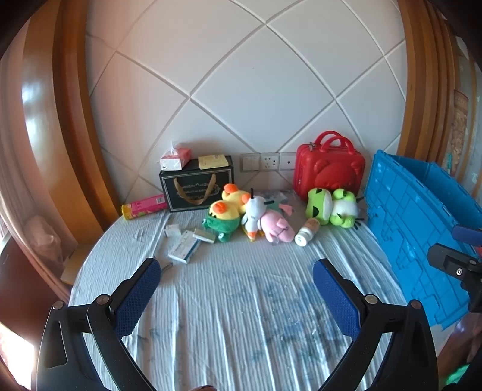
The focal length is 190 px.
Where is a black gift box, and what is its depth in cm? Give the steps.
Pixel: (184, 188)
Opposite edges: (162, 187), (233, 179)
Apparent span = √((233 − 162)² + (187 − 179)²) = 71 px
Physical span ≈ 27.5 cm
Distance = focal length × physical span / apparent span = 190 × 27.5 / 71 = 73.6 cm
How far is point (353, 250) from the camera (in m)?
0.54
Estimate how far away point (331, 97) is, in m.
0.61
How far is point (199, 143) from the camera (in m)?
0.72
